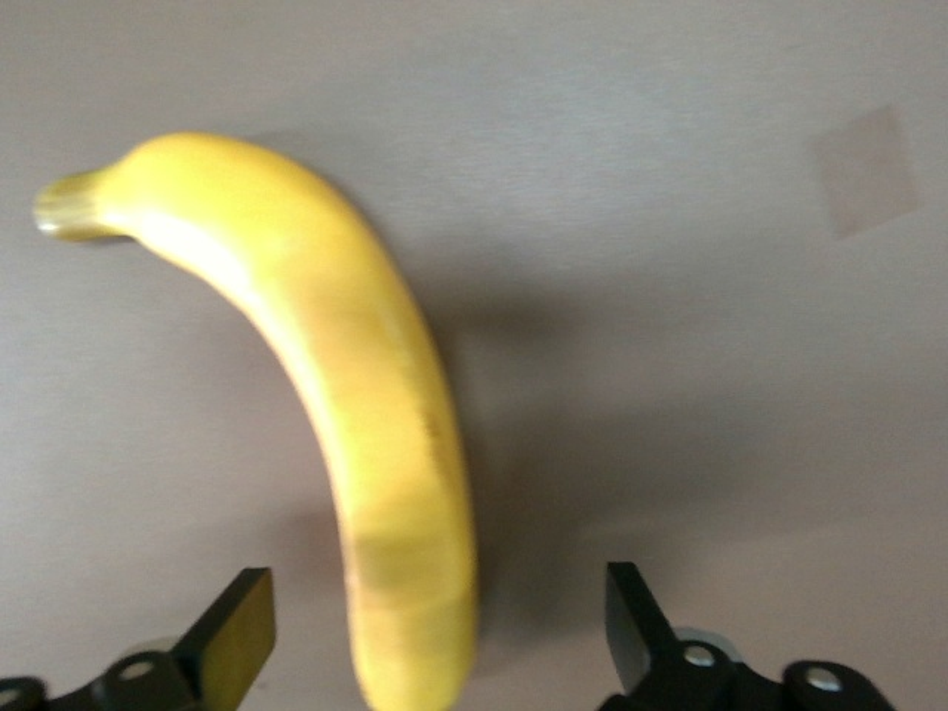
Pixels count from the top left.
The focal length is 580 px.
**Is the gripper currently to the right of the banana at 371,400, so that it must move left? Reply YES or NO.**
YES.

